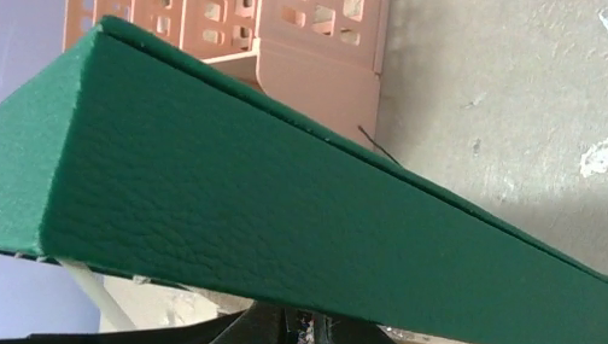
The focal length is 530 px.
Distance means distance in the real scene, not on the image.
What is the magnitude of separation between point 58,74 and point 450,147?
0.231 m

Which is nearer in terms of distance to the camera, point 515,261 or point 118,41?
point 118,41

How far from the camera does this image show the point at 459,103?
274mm

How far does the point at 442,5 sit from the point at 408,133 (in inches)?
2.74

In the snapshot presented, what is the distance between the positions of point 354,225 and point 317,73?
204 millimetres

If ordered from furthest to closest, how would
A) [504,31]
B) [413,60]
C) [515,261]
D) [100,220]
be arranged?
[413,60] → [504,31] → [515,261] → [100,220]

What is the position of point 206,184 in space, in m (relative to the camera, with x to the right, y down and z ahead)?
(-0.013, 0.002, 0.071)

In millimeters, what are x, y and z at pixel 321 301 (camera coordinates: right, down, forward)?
(3, 21, 83)

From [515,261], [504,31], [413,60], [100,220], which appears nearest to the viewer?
[100,220]

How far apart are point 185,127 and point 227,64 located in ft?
0.719

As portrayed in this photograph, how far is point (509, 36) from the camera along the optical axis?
0.840 feet

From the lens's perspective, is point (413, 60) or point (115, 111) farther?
point (413, 60)

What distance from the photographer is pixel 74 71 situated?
0.065 metres

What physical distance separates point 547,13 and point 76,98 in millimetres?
237

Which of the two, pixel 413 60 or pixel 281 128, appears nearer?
pixel 281 128

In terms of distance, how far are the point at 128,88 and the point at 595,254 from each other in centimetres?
21.4

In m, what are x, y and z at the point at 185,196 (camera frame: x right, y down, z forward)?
(-0.016, 0.003, 0.069)

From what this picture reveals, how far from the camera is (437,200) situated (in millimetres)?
104

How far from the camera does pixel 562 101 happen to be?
0.767 feet

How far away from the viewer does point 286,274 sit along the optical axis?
0.259ft

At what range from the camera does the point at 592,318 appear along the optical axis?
0.515 ft

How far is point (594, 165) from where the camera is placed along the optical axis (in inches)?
8.70

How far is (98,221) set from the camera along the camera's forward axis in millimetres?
61
